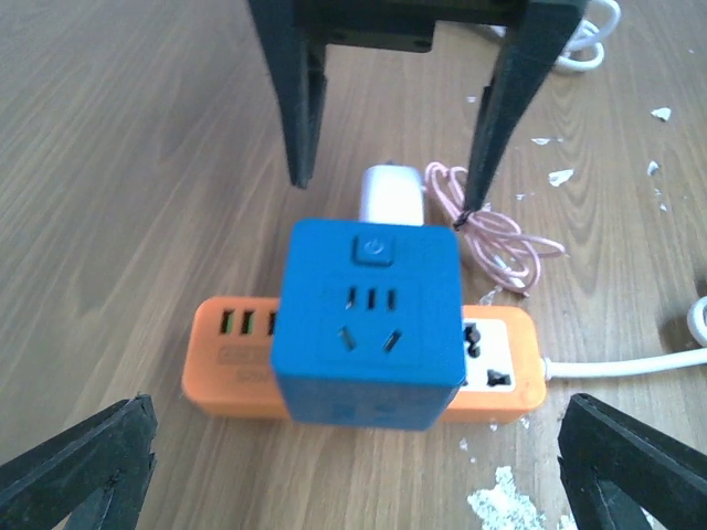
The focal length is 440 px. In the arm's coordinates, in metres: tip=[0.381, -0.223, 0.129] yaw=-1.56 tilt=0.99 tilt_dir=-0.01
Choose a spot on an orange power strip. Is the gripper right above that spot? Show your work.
Orange power strip: pixel (227, 378)
Going straight down, the gripper lands at: (347, 479)
Error right in the image ≈ -0.052 m
Error up in the image ≈ 0.037 m
Image right, in the arm's axes = (cos(yaw), sin(yaw)) = (cos(-1.56), sin(-1.56)) = (0.011, -1.000)
Image up, in the arm's axes = (-sin(yaw), cos(yaw)) = (1.000, 0.011)
Move = error right × image right + error up × image up = -0.052 × (0.011, -1.000) + 0.037 × (1.000, 0.011) = (0.036, 0.052) m
New position = tip + move = (0.381, -0.223) + (0.036, 0.052) = (0.417, -0.171) m
Distance to move = √(0.036² + 0.052²) = 0.063 m
Lined up (within 0.02 m)? 0.063 ≥ 0.02, so no
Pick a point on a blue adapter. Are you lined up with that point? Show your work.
Blue adapter: pixel (369, 341)
Going straight down, the gripper lands at: (347, 479)
Error right in the image ≈ 0.005 m
Error up in the image ≈ 0.029 m
Image right, in the arm's axes = (cos(yaw), sin(yaw)) = (cos(-1.56), sin(-1.56)) = (0.011, -1.000)
Image up, in the arm's axes = (-sin(yaw), cos(yaw)) = (1.000, 0.011)
Move = error right × image right + error up × image up = 0.005 × (0.011, -1.000) + 0.029 × (1.000, 0.011) = (0.029, -0.005) m
New position = tip + move = (0.381, -0.223) + (0.029, -0.005) = (0.410, -0.228) m
Distance to move = √(0.029² + (-0.005)²) = 0.029 m
Lined up (within 0.02 m)? 0.029 ≥ 0.02, so no
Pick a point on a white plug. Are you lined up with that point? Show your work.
White plug: pixel (391, 195)
Going straight down, the gripper lands at: (347, 479)
Error right in the image ≈ 0.017 m
Error up in the image ≈ 0.099 m
Image right, in the arm's axes = (cos(yaw), sin(yaw)) = (cos(-1.56), sin(-1.56)) = (0.011, -1.000)
Image up, in the arm's axes = (-sin(yaw), cos(yaw)) = (1.000, 0.011)
Move = error right × image right + error up × image up = 0.017 × (0.011, -1.000) + 0.099 × (1.000, 0.011) = (0.099, -0.016) m
New position = tip + move = (0.381, -0.223) + (0.099, -0.016) = (0.480, -0.239) m
Distance to move = √(0.099² + (-0.016)²) = 0.100 m
Lined up (within 0.02 m)? 0.100 ≥ 0.02, so no
